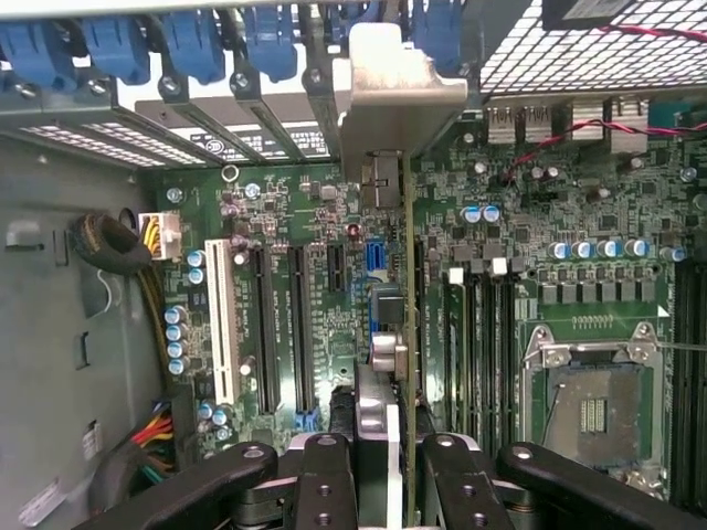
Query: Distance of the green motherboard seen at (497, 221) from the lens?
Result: 22.9 cm.
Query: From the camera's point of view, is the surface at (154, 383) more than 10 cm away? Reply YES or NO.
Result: YES.
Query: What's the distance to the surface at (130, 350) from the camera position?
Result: 21.3 cm.
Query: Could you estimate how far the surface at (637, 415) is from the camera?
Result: 23.5 cm.
